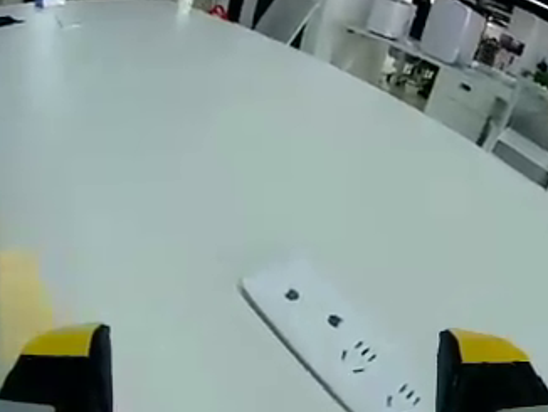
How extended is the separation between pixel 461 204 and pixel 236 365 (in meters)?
0.35

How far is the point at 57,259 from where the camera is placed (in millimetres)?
213

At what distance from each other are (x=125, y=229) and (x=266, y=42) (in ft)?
2.85

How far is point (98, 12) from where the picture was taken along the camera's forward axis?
986 mm

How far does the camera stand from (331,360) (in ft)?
0.66

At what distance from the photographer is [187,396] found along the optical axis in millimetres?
167

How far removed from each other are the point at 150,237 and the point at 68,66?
0.46 meters

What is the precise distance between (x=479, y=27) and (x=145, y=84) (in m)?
2.23

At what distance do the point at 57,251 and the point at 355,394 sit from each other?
8.59 inches

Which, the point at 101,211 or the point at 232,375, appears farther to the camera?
the point at 101,211

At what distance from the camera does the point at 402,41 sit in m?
2.12

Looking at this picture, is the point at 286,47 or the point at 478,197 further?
the point at 286,47

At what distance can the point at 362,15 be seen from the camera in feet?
8.44

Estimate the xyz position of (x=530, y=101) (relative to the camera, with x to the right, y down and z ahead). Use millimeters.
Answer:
(1336, -515, 1430)

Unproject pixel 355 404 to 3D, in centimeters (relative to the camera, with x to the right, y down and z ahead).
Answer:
(4.6, 11.5, 17.8)

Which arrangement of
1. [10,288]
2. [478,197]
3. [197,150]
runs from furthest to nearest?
[478,197]
[197,150]
[10,288]

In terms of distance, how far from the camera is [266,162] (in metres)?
0.38

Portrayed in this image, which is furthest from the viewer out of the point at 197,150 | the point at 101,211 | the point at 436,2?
the point at 436,2

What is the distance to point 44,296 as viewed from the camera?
18.7 centimetres

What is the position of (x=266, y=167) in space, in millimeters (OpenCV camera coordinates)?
(-8, -41, 373)

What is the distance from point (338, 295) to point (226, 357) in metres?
0.09

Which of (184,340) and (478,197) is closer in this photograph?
(184,340)

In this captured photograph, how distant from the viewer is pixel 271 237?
285mm
